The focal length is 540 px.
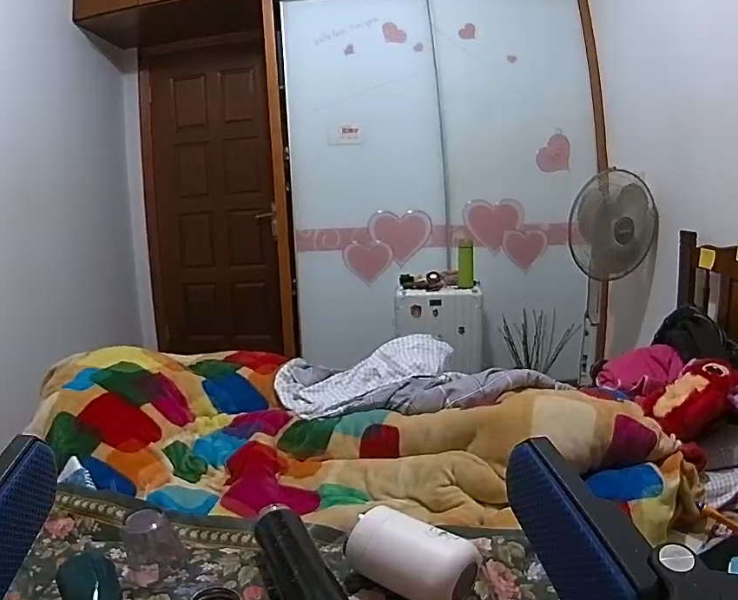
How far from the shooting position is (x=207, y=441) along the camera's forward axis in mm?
1095

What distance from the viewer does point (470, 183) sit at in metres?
2.364

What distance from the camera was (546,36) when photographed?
223.6cm

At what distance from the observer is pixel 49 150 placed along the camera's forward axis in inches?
80.56

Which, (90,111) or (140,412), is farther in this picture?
(90,111)

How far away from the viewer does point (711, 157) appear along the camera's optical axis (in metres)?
1.463

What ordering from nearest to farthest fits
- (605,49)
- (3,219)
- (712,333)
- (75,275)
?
(712,333), (3,219), (605,49), (75,275)

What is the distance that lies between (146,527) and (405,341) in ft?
3.202

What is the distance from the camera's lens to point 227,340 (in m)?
3.108

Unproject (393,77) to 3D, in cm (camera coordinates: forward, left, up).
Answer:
(228.7, -13.7, 99.7)

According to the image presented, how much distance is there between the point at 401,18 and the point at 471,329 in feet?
4.659

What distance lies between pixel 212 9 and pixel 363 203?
1.295 m

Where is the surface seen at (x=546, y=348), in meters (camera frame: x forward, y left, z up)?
(2.440, -0.844, -0.226)

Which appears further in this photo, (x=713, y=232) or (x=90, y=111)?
(x=90, y=111)

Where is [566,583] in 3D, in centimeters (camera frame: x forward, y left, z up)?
(9.4, -4.3, -5.7)

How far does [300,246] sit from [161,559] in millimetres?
1974

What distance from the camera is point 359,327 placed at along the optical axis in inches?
97.56

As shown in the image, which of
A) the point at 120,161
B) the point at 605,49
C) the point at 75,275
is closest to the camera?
the point at 605,49

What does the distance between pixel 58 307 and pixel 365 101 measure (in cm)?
168.4

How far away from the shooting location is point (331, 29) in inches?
88.50

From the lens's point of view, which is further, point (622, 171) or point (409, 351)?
point (622, 171)

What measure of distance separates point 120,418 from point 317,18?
6.597 feet

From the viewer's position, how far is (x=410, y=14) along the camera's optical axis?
2.228 meters
